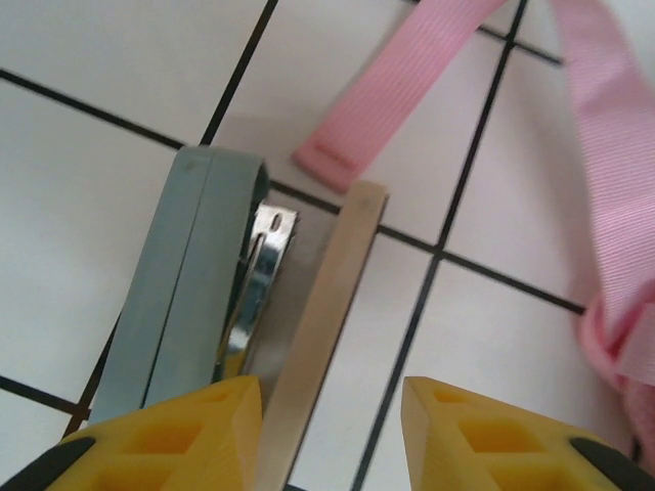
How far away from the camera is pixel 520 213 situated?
0.163m

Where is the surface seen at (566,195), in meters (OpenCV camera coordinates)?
(0.100, -0.022, 0.166)

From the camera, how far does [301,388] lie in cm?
10.1

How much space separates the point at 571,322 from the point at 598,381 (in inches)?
0.96

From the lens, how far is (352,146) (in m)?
0.159

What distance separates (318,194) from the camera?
6.13 inches

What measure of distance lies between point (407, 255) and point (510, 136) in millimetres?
68

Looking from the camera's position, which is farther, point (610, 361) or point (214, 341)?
point (610, 361)

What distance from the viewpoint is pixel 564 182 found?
167 millimetres

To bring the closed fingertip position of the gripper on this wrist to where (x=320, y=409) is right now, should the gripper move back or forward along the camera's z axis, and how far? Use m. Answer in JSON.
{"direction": "forward", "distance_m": 0.052}

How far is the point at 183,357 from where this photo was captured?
0.111 m

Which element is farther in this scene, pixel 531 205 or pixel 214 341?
pixel 531 205

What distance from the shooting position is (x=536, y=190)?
16.5 centimetres

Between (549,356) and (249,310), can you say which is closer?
(249,310)

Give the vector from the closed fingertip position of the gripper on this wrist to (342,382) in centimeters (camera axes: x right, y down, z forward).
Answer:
(0.5, 1.5, 5.4)

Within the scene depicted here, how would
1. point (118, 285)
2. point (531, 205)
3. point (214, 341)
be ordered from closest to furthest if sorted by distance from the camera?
point (214, 341) < point (118, 285) < point (531, 205)

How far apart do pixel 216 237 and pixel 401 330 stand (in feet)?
0.254

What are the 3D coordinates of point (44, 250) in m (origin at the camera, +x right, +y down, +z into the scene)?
(-0.100, 0.001, 0.143)

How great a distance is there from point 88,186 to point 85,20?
6.7cm

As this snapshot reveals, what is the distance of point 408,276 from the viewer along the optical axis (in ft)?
0.509

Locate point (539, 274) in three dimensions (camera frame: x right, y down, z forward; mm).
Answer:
(86, 11, 161)

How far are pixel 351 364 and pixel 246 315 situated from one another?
0.048 meters

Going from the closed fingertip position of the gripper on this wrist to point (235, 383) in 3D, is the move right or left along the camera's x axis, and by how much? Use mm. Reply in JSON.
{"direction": "left", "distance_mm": 20}

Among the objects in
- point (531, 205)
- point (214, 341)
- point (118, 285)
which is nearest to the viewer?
point (214, 341)

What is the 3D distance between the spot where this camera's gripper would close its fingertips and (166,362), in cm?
4.8

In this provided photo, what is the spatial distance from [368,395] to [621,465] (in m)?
0.097

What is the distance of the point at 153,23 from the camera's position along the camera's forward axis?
159 mm
